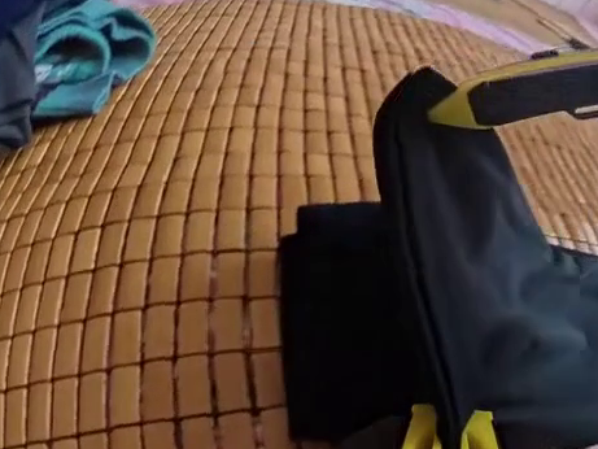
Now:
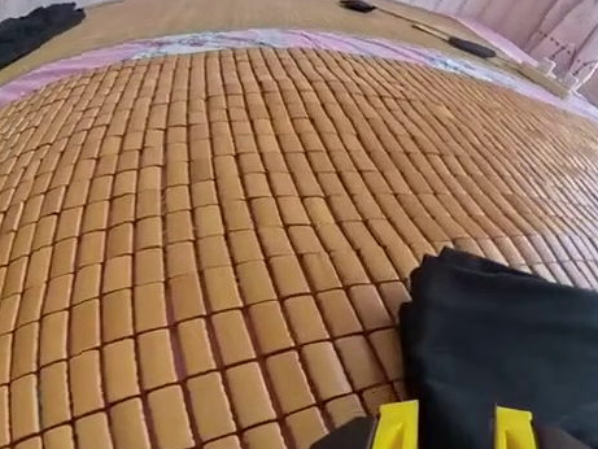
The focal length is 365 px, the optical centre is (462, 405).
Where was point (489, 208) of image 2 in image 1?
[590, 199]
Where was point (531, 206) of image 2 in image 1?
out of view
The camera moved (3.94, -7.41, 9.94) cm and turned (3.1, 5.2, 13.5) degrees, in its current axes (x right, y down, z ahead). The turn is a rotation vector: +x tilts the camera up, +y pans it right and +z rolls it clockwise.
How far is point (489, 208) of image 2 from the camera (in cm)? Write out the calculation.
In image 1: (590, 199)
Lens distortion: too large to triangulate
Depth ~ 40.2 cm
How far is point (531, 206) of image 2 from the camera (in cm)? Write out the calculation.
In image 1: out of view, so can't triangulate
Depth ~ 44.4 cm
